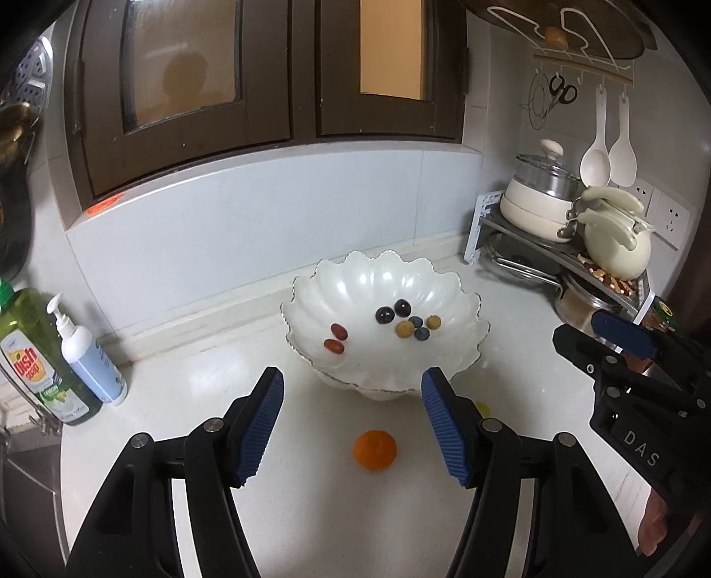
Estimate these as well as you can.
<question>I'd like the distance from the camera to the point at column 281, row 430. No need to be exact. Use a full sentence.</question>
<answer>As far as I can tell, the point at column 281, row 430 is 30 cm from the camera.</answer>
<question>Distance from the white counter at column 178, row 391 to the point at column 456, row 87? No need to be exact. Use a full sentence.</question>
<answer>The Euclidean distance from the point at column 456, row 87 to the white counter at column 178, row 391 measures 79 cm.</answer>
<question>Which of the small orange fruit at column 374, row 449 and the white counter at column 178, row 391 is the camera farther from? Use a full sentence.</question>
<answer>Between the small orange fruit at column 374, row 449 and the white counter at column 178, row 391, the object deeper in the scene is the white counter.</answer>
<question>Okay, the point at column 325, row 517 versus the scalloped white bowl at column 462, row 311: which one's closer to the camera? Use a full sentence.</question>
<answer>The point at column 325, row 517 and the scalloped white bowl at column 462, row 311 differ in depth, and the closer of them is the point at column 325, row 517.</answer>
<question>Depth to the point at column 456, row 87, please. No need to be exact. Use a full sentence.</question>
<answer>The z-distance from the camera to the point at column 456, row 87 is 44 cm.</answer>
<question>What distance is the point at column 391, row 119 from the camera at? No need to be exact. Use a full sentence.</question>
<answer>As far as I can tell, the point at column 391, row 119 is 43 cm from the camera.</answer>
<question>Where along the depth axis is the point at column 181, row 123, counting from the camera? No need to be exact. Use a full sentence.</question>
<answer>The camera sees the point at column 181, row 123 at a depth of 28 cm.</answer>
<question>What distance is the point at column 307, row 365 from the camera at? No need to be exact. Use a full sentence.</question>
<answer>From the lens, the point at column 307, row 365 is about 37 cm away.</answer>
